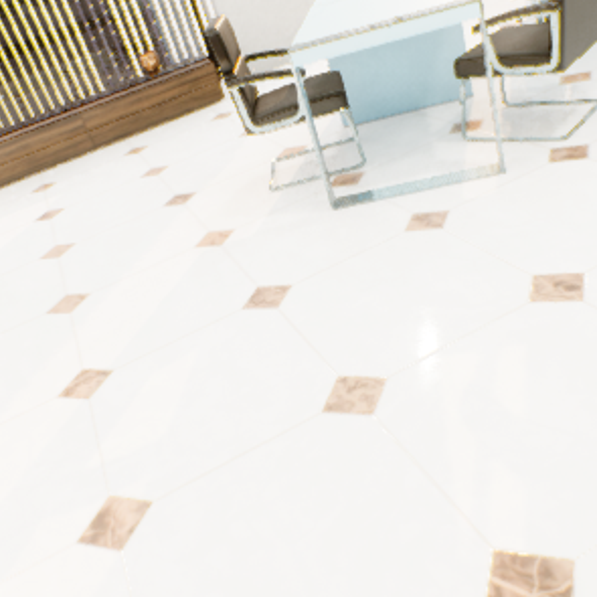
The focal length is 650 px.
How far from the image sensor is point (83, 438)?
2118mm

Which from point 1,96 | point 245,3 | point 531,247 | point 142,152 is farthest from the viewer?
point 1,96

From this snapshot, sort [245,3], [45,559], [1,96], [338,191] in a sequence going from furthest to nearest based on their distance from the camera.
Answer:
[1,96], [245,3], [338,191], [45,559]

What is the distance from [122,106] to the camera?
17.6 feet

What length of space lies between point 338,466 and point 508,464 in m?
0.42

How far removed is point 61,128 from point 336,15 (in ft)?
9.80

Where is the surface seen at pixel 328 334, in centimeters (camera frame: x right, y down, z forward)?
(10, 12, 221)

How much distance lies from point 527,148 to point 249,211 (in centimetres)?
139

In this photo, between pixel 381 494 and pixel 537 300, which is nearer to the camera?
pixel 381 494

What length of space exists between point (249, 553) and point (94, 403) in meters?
0.96

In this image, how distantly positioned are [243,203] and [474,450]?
7.13 ft

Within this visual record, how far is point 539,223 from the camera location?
7.99ft

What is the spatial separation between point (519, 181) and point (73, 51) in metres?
61.0

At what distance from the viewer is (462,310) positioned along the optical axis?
6.94 feet

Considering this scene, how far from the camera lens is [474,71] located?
10.0 feet

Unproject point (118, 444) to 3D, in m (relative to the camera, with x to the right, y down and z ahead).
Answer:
(-0.56, 0.45, 2.04)

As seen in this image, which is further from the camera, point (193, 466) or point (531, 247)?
point (531, 247)

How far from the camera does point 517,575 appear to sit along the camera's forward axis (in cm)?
132

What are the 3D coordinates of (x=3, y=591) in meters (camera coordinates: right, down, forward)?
(-0.75, 0.74, 1.67)

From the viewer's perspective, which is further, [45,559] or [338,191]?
[338,191]

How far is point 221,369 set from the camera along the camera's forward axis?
223 centimetres

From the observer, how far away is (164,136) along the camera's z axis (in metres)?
5.19

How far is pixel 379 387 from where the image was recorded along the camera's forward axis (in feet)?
6.29
